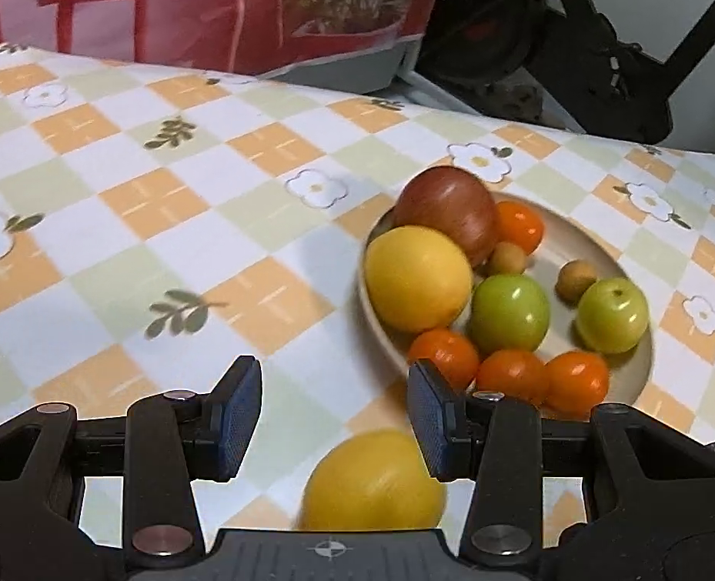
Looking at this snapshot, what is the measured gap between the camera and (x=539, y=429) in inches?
3.73

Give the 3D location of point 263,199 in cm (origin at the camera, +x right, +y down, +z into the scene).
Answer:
(-6.3, -6.1, 38.2)

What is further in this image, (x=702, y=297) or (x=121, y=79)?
(x=121, y=79)

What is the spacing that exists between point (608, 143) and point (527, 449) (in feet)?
1.831

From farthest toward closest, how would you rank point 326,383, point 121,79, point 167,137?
point 121,79
point 167,137
point 326,383

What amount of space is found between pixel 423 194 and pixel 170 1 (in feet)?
2.183

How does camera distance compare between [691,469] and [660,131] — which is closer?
[691,469]

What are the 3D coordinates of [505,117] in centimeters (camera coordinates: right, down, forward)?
(40.2, -45.9, 146.5)

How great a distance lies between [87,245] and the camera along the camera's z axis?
0.319 meters

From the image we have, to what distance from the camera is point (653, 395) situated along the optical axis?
13.26 inches

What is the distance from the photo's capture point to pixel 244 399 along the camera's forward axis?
125 millimetres

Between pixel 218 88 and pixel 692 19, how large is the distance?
4.291 ft

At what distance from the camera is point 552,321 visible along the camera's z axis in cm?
35.7

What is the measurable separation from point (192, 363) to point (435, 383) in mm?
189

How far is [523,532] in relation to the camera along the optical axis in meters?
0.066

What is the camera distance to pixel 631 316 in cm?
32.3

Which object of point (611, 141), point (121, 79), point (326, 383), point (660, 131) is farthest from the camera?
point (660, 131)

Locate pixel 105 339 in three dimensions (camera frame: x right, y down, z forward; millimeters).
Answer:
(-131, 28, 282)

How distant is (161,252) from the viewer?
0.330 metres

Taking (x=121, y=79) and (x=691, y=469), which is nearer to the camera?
(x=691, y=469)

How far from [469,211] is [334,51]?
0.945 metres

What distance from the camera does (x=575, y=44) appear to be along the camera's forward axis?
1.195 m

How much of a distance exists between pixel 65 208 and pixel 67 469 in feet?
0.986
